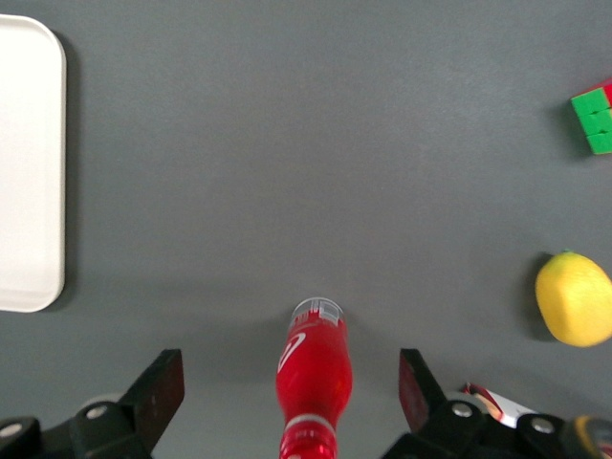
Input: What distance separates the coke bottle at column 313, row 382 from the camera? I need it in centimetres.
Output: 22.3
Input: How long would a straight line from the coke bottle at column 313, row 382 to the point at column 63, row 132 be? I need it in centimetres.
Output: 31.5
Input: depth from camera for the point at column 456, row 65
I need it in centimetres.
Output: 32.7
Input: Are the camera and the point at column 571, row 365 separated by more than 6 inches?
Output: Yes.
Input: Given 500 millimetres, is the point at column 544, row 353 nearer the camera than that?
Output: Yes.
